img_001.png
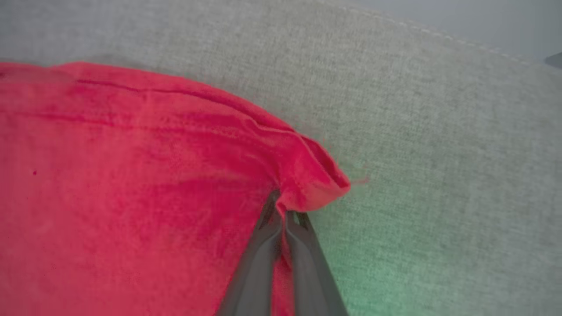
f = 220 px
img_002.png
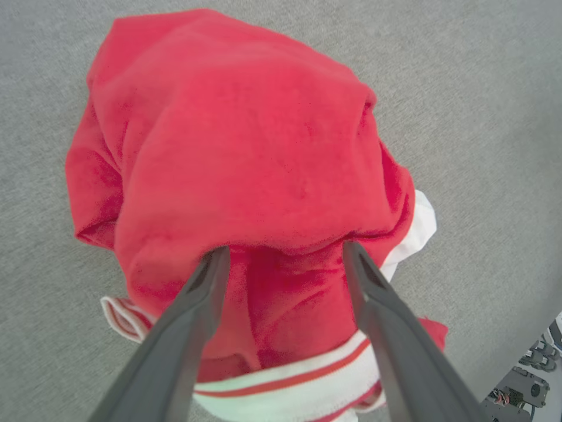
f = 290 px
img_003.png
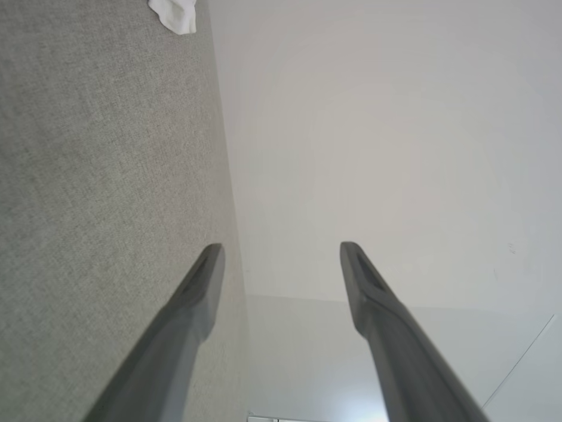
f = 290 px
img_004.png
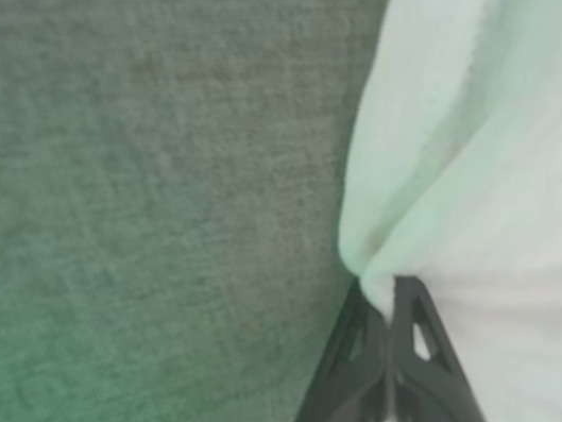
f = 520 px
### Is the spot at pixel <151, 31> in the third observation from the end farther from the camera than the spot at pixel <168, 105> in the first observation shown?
yes

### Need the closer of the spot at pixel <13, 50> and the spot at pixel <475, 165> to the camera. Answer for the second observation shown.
the spot at pixel <13, 50>

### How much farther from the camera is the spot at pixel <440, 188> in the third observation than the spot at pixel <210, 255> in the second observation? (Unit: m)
0.49 meters

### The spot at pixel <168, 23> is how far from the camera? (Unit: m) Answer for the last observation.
0.07 meters

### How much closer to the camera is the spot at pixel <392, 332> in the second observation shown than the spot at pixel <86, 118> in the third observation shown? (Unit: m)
0.07 meters

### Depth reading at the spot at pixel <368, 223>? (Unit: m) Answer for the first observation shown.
0.11 meters

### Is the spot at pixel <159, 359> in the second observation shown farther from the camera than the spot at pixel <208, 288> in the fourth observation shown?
no

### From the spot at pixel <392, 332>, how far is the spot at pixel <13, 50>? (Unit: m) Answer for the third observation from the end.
0.26 meters

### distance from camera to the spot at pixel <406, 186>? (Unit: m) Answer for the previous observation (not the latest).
0.60 meters

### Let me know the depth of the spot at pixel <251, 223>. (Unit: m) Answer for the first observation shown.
0.10 meters

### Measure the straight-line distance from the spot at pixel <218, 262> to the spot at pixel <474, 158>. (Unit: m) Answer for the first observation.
0.14 meters

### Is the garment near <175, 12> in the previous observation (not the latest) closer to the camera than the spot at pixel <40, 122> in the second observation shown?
no

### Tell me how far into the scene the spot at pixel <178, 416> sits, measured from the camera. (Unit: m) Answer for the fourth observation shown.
0.09 meters

